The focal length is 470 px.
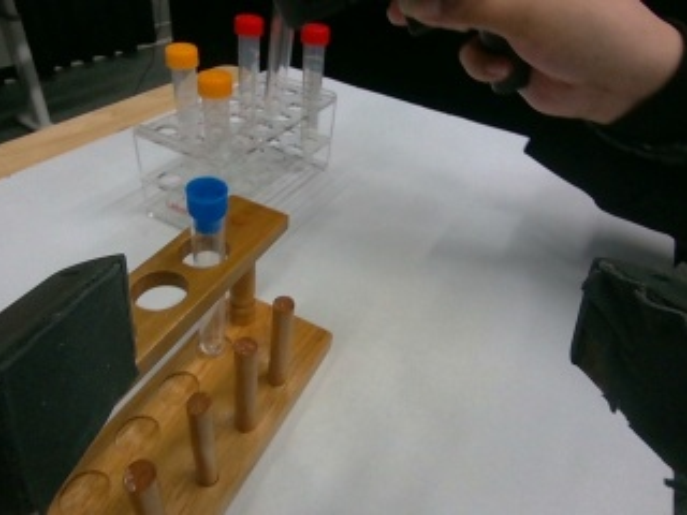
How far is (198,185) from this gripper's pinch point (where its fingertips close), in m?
0.095

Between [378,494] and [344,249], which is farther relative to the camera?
[344,249]

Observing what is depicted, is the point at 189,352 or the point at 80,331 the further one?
the point at 189,352

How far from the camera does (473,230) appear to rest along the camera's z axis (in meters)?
0.395

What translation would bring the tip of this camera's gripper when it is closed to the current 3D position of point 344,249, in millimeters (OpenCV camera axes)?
(-1, -13, 241)

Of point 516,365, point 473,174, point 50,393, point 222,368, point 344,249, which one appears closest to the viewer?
point 50,393

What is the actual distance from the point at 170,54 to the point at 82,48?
2.290 meters

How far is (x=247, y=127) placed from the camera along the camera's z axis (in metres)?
0.341

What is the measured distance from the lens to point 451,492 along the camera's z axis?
0.223 metres

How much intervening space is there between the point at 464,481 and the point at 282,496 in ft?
0.289

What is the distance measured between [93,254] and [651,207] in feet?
1.233

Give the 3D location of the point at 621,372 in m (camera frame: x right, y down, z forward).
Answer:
(0.047, 0.019, 0.082)

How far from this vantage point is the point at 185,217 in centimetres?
34.5

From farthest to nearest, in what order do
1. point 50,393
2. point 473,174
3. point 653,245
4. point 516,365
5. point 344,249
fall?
point 473,174, point 653,245, point 344,249, point 516,365, point 50,393

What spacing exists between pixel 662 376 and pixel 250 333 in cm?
21.4

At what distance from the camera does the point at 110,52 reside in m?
2.236

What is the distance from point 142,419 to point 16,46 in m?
1.744

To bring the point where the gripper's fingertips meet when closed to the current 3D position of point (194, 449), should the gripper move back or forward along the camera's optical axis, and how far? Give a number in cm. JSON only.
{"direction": "forward", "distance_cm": 6.1}

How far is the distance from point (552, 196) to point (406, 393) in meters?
0.283

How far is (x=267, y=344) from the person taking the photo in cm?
25.8

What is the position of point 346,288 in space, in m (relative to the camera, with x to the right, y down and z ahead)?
(0.002, 0.021, 0.323)

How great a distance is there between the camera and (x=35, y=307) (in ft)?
0.216

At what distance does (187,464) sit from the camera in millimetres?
199

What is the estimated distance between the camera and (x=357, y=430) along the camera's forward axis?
24.2 centimetres

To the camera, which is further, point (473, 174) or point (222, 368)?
point (473, 174)

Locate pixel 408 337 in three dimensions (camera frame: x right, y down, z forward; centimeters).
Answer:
(4.0, 5.0, 29.6)

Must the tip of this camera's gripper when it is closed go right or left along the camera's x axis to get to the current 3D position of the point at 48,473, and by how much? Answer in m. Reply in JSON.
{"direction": "left", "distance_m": 0.043}
